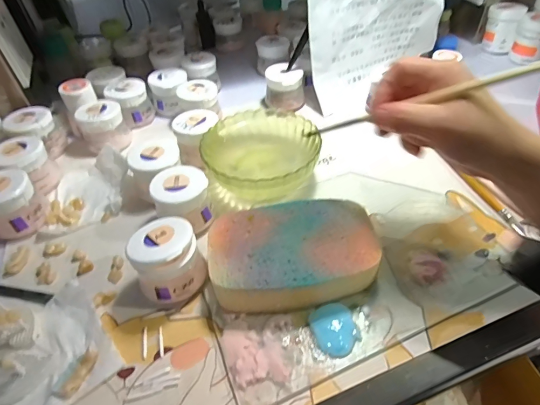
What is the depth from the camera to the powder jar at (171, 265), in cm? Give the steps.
Edge pixels: (151, 221), (187, 300)
Real size across the view ≈ 7.0 cm
Apparent size = sqrt((187 - 151)^2 + (300 - 221)^2) = 87 px
Focal length ≈ 370 px
Distance = focal length * real size / apparent size = 370 * 7.0 / 87 = 29.8 cm
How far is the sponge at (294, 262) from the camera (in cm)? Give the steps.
Edge pixels: (208, 270), (379, 239)
Real size across the view ≈ 14.5 cm
Apparent size = sqrt((379 - 208)^2 + (270 - 239)^2) = 174 px
Distance = focal length * real size / apparent size = 370 * 14.5 / 174 = 30.8 cm
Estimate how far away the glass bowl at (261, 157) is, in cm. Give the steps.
Edge pixels: (199, 149), (321, 149)
Real size across the view ≈ 13.1 cm
Apparent size = 321 - 199 = 122 px
Distance = focal length * real size / apparent size = 370 * 13.1 / 122 = 39.7 cm
